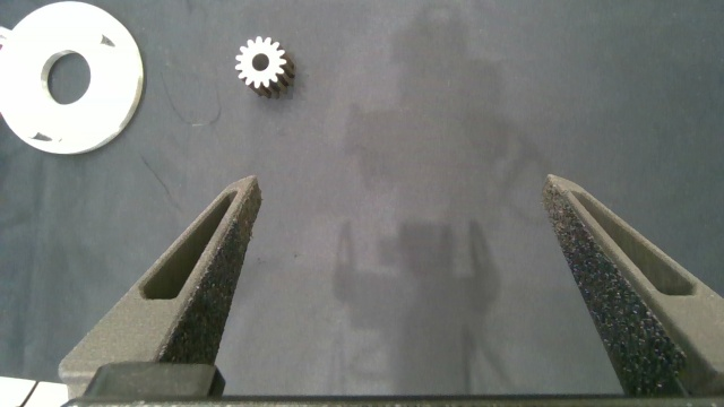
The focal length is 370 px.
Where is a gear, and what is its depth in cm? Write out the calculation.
Pixel: (265, 67)
Edge pixels: (247, 85), (282, 50)
Apparent span = √((282 - 247)² + (85 - 50)²) = 49 px
Actual span ≈ 4.0 cm
Distance from the camera = focal length · actual span / apparent span = 370 · 4.0 / 49 = 30.2 cm
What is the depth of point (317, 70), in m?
0.313
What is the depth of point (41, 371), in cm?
33.0
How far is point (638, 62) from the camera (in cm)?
28.8
